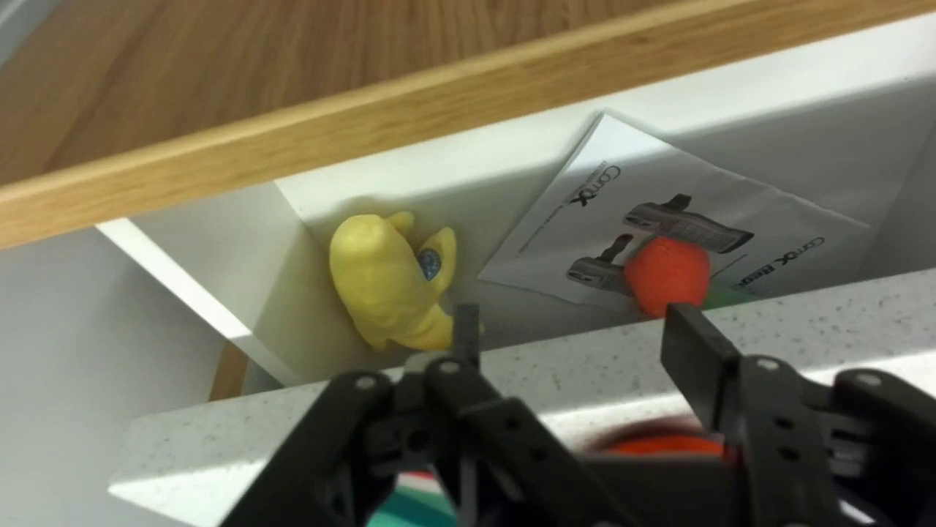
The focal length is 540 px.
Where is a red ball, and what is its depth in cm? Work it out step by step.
Location: (667, 269)
Edge pixels: (629, 285), (709, 264)
Size in the image = √((709 − 629)² + (285 − 264)²) = 83 px
Physical size ≈ 5.1 cm
Depth = focal length × physical size ÷ size in the image = 540 × 5.1 ÷ 83 = 33.2 cm
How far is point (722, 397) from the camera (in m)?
0.13
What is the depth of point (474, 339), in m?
0.14
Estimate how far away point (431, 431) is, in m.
0.12
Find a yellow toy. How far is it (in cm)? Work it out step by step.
Location: (391, 279)
Edge pixels: (391, 340), (393, 215)
Size in the image = √((393 − 391)² + (340 − 215)²) = 125 px
Physical size ≈ 7.2 cm
Depth = focal length × physical size ÷ size in the image = 540 × 7.2 ÷ 125 = 31.1 cm
